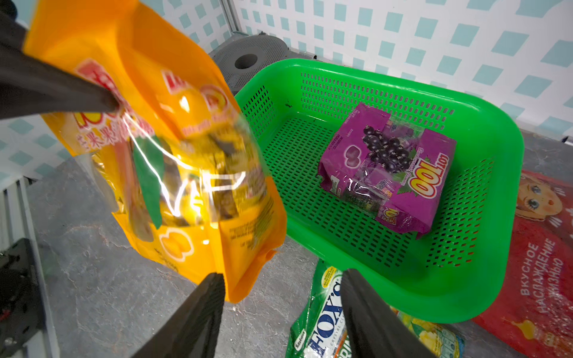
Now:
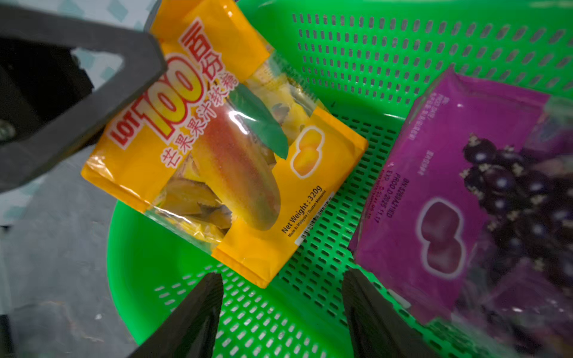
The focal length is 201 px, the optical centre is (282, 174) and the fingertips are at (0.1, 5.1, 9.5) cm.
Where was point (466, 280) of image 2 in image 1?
[359, 169]
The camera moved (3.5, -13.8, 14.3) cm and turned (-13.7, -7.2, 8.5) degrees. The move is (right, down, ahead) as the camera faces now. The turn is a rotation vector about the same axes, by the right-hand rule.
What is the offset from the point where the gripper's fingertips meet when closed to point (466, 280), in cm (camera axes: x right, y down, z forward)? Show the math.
Same point in image 1: (359, 169)
Lens distortion: small
With the camera's turn undone = (359, 169) rotated by (13.7, 7.2, -8.5) degrees = (388, 103)
Parallax in y = 103 - 280 = -177 px
Pixels from centre = 103 - 174 = -71 px
Depth = (focal length · move down - pixels from centre · move ahead) / parallax = (201 · (-13.8) - (-71) · 14.3) / (-177) = (-2773.8 - (-1015.3)) / (-177) = -1758.5 / (-177) = 9.9 cm
Right of the camera ≈ 9.1 cm
Down from the camera ≈ 4.9 cm
From the fingertips = (right, down, depth) - fingertips = (9.1, 4.9, 9.9) - (0.1, 5.1, 9.5) = (9.0, -0.2, 0.4) cm
Would closing now pinch that exact spot? no
